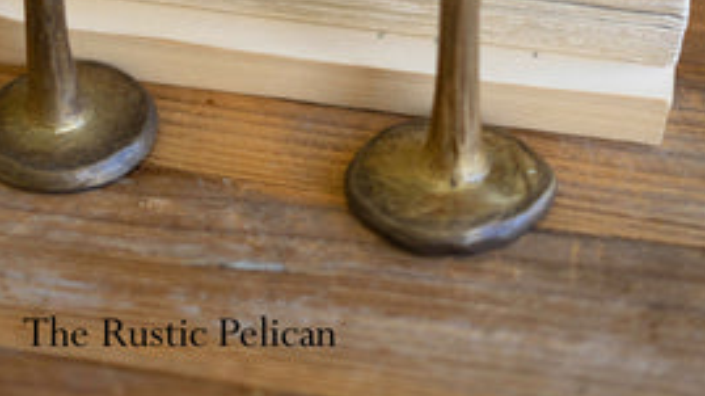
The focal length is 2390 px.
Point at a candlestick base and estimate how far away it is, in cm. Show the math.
Location: (444, 203)
Edges: (347, 187), (551, 200)
Apparent size = √((551 − 347)² + (200 − 187)²) = 204 px
Real size ≈ 5.2 cm
Distance = focal length × real size / apparent size = 2390 × 5.2 / 204 = 60.9 cm
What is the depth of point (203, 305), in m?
0.59
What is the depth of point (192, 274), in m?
0.60
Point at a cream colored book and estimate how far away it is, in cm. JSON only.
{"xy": [339, 66], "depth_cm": 64.3}
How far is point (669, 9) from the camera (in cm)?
62.2
